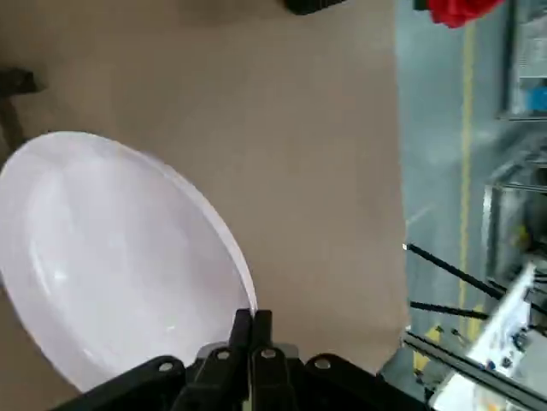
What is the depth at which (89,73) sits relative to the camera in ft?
1.245

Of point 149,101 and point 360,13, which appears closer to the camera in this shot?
point 149,101

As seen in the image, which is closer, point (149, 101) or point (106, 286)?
point (106, 286)

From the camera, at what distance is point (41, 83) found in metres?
0.354

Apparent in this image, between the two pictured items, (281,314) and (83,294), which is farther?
(281,314)

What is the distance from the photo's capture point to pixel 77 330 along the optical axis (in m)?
0.211

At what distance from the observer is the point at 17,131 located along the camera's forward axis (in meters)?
0.349

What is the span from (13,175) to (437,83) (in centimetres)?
261.2

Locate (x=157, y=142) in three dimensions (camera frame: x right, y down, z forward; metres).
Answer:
(-0.157, -0.086, 0.443)

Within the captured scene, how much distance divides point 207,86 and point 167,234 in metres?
0.350

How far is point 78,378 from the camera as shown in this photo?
203 mm

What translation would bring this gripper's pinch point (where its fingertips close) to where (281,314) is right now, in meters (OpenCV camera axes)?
(0.022, 0.157, 0.497)

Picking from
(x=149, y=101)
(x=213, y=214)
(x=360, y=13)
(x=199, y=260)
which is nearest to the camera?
(x=213, y=214)

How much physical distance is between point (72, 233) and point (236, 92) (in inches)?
14.44

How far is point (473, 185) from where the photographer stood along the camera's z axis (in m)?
2.992

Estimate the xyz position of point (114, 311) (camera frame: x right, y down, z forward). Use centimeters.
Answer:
(-10.2, 6.6, 20.9)

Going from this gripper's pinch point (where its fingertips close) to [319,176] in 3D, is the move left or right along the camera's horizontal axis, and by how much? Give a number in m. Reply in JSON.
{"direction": "right", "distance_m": 0.096}

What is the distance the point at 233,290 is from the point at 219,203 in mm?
359

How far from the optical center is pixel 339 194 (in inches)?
27.32

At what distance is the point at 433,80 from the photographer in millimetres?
2259

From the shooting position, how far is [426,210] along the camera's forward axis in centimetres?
253.4

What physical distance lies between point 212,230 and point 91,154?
72 millimetres

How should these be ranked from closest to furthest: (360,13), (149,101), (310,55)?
(149,101)
(310,55)
(360,13)

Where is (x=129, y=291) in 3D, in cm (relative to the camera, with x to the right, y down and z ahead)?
(-9.0, 5.2, 20.4)

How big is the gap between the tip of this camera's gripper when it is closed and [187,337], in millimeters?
63

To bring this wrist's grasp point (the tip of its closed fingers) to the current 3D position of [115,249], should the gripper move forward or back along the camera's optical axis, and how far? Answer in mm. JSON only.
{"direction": "forward", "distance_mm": 41}

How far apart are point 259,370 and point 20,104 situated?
39.4 cm
